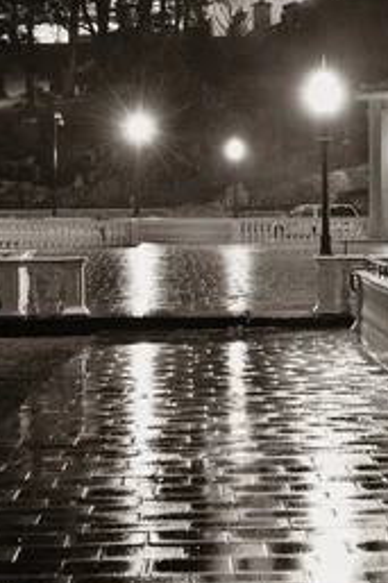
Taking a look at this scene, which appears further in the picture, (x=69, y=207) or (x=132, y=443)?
(x=69, y=207)

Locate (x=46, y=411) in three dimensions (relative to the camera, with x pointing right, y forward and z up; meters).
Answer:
(-1.28, 15.29, -1.04)

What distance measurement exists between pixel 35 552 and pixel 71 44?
221ft

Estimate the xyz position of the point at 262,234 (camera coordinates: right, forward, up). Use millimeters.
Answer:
(1877, 47834, 1561)

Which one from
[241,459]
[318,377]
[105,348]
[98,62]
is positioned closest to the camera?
[241,459]

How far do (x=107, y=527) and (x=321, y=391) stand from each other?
263 inches

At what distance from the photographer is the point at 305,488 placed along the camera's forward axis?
11.3 m

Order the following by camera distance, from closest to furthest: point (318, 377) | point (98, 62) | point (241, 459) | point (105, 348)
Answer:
1. point (241, 459)
2. point (318, 377)
3. point (105, 348)
4. point (98, 62)

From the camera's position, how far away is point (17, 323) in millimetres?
24974

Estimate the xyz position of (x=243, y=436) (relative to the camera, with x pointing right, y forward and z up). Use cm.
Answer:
(39, 1356, -112)

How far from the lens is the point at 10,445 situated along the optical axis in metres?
13.3

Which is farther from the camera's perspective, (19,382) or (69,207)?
(69,207)

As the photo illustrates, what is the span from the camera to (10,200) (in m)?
65.9

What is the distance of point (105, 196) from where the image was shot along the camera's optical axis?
2580 inches

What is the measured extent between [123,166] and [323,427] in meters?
53.7

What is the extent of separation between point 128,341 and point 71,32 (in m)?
53.7

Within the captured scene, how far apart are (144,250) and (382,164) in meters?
6.91

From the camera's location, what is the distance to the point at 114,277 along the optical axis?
110 feet

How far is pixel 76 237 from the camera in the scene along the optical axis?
1820 inches

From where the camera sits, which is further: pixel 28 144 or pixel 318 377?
pixel 28 144

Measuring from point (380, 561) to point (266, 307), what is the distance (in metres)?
16.8

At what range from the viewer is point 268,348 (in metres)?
21.1

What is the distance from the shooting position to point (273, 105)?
7426cm
